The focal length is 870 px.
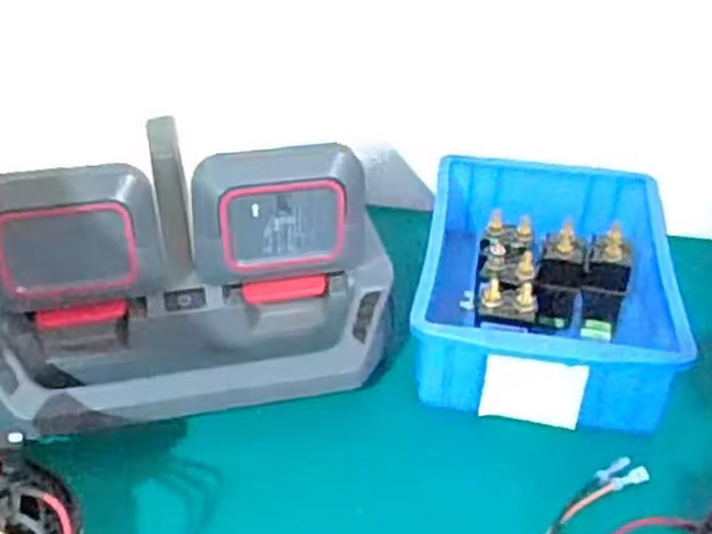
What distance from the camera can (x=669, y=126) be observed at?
4.778 ft

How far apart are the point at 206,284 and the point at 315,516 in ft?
0.540

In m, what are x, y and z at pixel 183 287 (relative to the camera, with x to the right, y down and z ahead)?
(-0.113, 0.013, 0.573)

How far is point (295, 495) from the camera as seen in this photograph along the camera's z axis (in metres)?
0.553

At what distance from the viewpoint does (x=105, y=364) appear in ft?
1.863

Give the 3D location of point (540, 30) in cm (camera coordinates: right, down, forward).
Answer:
(28.5, -36.7, 135.0)

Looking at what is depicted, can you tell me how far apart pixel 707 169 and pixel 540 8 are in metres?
0.395

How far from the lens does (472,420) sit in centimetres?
58.4

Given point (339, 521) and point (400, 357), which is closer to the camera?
point (339, 521)

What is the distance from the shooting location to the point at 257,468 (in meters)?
0.558

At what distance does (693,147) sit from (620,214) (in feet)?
2.645

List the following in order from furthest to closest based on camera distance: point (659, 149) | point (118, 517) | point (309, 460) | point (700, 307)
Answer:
1. point (659, 149)
2. point (700, 307)
3. point (309, 460)
4. point (118, 517)

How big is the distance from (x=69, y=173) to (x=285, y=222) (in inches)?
5.25

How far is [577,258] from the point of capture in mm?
622

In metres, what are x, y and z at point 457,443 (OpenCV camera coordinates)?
(0.067, 0.117, 0.575)

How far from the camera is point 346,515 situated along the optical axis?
1.808 feet

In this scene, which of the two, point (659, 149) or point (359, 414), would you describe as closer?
point (359, 414)

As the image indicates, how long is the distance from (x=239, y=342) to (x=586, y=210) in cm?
32.9

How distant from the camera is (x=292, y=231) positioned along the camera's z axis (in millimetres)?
560

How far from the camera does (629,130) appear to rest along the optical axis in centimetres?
147.2

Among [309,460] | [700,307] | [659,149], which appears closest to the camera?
[309,460]

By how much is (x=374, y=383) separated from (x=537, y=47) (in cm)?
92.1
